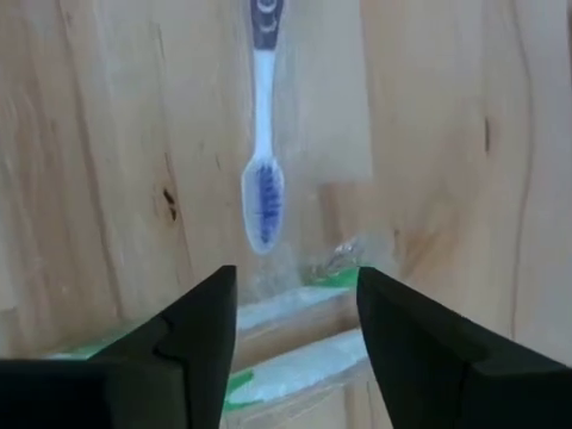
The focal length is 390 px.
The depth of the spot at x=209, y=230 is 13 cm.
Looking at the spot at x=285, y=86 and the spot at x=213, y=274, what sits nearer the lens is the spot at x=213, y=274.
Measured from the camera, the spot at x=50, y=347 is 13 cm away.
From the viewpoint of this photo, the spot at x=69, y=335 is 13 cm away.
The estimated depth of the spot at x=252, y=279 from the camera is 14 cm.
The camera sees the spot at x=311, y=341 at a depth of 14 cm.
